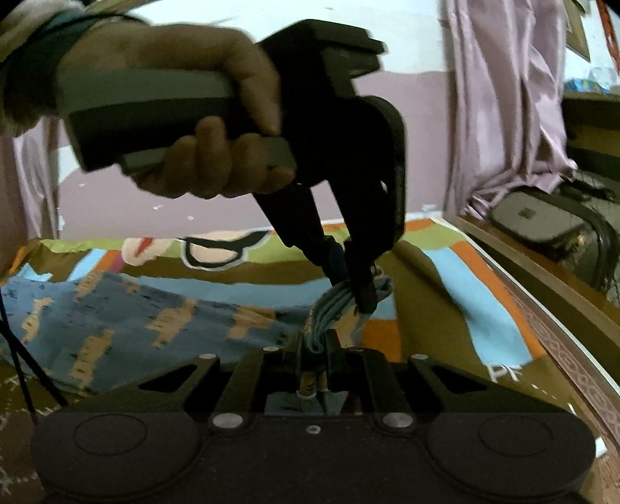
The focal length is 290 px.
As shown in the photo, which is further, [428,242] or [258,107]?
[428,242]

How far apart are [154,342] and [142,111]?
0.735 ft

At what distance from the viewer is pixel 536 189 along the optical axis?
0.406 metres

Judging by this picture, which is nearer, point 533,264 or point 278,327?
point 278,327

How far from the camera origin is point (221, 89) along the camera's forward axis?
0.326ft

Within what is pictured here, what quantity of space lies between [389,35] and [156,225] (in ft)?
2.024

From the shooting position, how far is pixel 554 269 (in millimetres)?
285

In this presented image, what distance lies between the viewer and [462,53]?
1.195ft

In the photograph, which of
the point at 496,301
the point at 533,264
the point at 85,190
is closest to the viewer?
the point at 496,301

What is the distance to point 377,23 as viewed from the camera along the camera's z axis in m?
0.402

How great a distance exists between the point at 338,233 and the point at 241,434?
40.6 cm

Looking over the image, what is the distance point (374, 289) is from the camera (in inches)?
6.40

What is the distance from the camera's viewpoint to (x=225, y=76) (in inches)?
3.97

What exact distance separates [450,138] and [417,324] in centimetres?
45.1

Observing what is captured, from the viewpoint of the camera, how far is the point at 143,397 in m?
0.055

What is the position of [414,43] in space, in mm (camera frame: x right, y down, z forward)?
(201, -442, 418)

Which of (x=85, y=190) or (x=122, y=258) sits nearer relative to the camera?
(x=122, y=258)

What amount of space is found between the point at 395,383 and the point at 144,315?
301mm

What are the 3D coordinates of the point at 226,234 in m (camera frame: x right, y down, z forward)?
(-0.152, -0.054, 0.487)

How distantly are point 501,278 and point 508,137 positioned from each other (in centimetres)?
28.1

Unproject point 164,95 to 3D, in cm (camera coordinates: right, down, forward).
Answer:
(-5.7, -6.5, 8.5)

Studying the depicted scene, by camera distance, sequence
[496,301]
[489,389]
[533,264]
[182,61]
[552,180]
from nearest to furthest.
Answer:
[489,389], [182,61], [496,301], [533,264], [552,180]

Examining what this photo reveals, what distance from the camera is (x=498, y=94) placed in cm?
37.1
